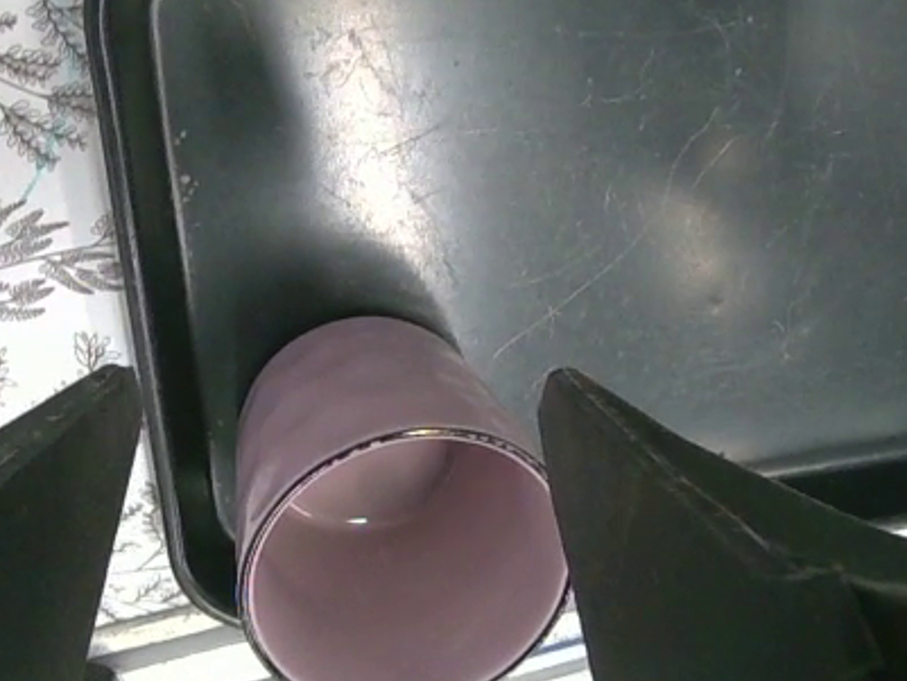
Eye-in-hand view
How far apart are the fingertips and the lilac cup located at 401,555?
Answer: 0.159 m in a straight line.
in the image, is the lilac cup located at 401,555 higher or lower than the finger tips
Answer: In the image, the lilac cup located at 401,555 appears lower than the finger tips.
